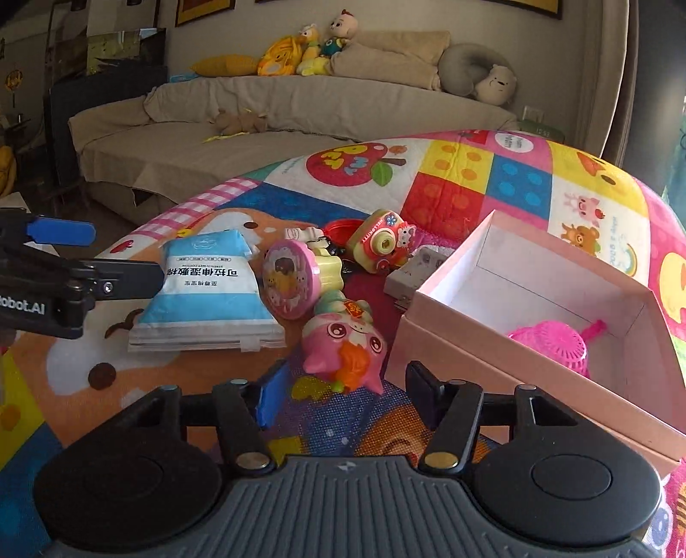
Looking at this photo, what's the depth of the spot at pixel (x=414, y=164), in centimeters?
about 41.6 centimeters
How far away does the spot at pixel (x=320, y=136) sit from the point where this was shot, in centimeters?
about 115.6 centimeters
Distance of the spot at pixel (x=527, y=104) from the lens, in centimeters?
about 95.8 centimeters
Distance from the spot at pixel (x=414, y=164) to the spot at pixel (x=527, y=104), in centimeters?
about 99.5 centimeters
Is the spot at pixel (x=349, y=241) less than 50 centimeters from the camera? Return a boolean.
true
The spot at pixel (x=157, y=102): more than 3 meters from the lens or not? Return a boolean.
false
